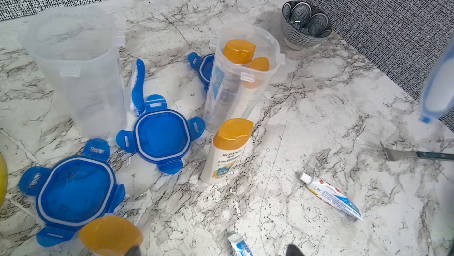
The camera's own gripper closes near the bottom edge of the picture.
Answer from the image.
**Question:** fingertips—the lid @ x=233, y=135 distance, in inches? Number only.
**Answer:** 5.0

